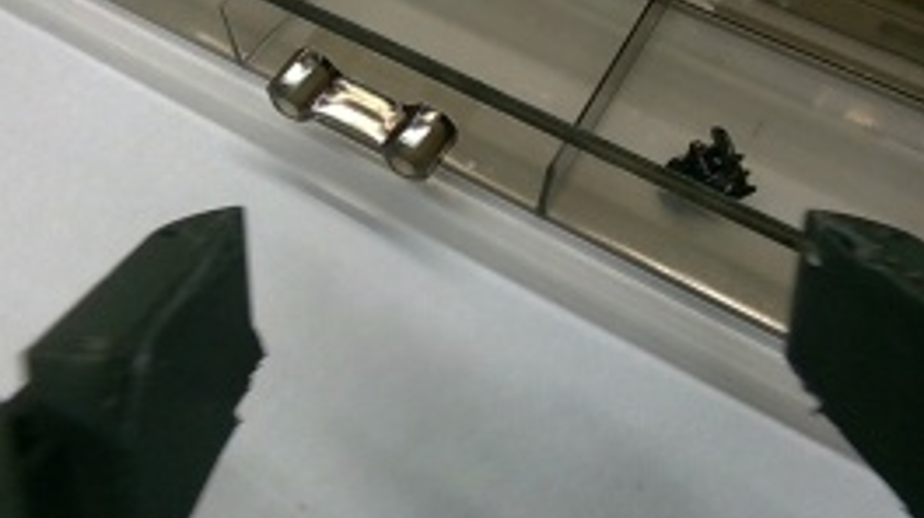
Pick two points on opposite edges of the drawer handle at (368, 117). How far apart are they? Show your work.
True size: about 3.3 cm
Opposite edges: (282, 74), (442, 154)
Size in pixels = sqrt((442 - 282)^2 + (154 - 74)^2) = 179 px
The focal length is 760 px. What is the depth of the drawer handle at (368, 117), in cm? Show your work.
Distance = focal length * true size / size in pixels = 760 * 3.3 / 179 = 14.0 cm
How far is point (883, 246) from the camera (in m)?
0.079
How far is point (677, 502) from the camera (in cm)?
12.0
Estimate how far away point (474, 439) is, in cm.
12.4
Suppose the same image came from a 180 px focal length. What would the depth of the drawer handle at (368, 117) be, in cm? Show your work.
Distance = focal length * true size / size in pixels = 180 * 3.3 / 179 = 3.3 cm
